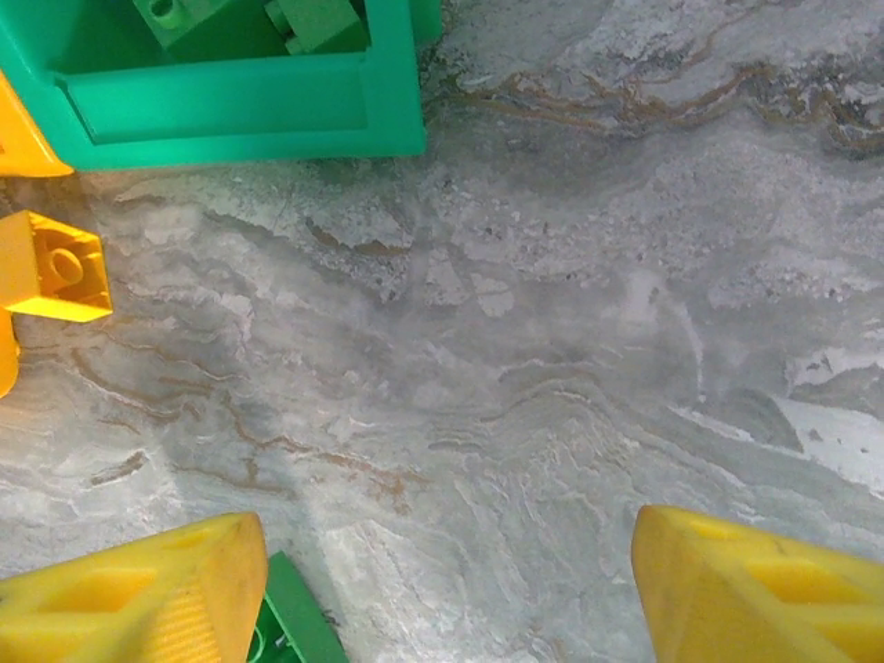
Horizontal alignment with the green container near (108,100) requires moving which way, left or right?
left

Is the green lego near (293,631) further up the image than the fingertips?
nope

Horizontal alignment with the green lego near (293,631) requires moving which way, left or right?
left

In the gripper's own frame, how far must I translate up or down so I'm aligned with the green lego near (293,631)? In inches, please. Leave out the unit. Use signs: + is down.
3.0

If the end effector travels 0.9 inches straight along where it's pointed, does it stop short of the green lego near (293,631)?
yep

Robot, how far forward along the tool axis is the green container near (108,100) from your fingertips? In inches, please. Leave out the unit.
4.1

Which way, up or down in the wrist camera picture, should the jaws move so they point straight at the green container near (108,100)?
up

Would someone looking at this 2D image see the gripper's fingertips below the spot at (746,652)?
nope

